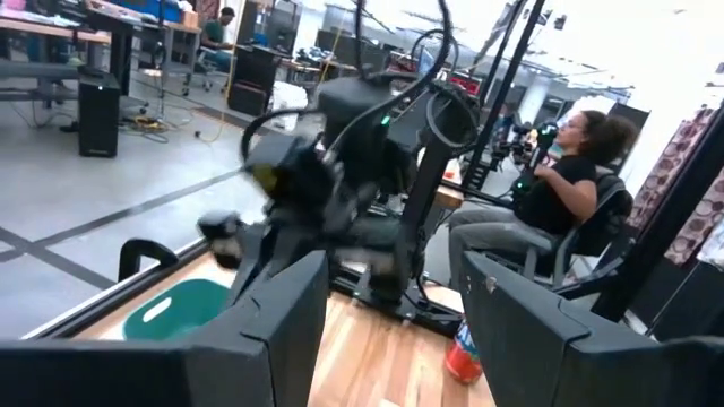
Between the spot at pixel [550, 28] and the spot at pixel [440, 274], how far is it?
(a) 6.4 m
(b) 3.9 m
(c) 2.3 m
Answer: (b)
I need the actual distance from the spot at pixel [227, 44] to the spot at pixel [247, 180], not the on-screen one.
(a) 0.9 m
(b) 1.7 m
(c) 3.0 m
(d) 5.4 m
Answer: (c)
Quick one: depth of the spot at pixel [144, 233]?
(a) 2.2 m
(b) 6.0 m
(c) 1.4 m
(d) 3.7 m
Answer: (a)
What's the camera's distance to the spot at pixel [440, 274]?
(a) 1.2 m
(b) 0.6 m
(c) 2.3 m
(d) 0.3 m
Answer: (c)
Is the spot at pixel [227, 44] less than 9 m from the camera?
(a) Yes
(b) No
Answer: (a)
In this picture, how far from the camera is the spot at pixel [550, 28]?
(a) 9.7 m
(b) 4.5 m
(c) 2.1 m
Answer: (b)
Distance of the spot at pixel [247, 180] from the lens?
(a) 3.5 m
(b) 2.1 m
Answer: (a)
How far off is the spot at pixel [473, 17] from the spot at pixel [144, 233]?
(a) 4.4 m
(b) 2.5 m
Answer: (a)
